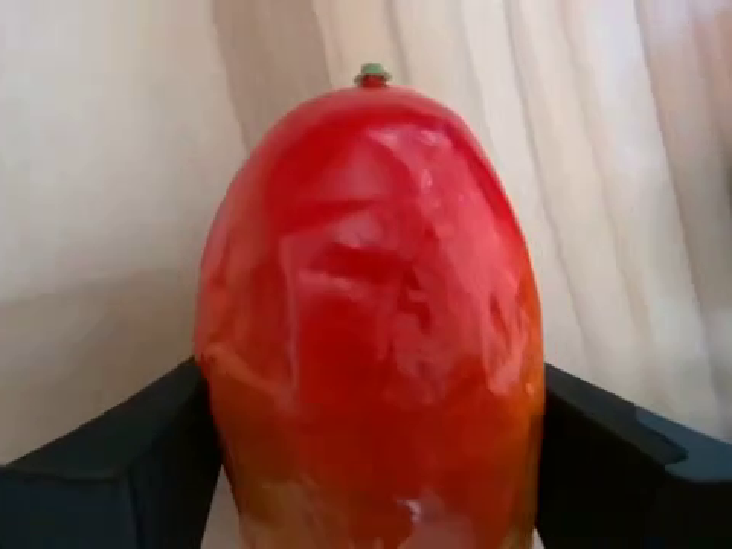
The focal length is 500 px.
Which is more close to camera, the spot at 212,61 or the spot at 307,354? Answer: the spot at 307,354
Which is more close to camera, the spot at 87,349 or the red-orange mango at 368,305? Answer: the red-orange mango at 368,305
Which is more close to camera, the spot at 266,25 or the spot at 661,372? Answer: the spot at 266,25
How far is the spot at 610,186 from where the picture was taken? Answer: 164 mm
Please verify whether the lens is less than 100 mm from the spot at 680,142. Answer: no
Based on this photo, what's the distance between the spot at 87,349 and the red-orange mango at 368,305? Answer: 70 mm
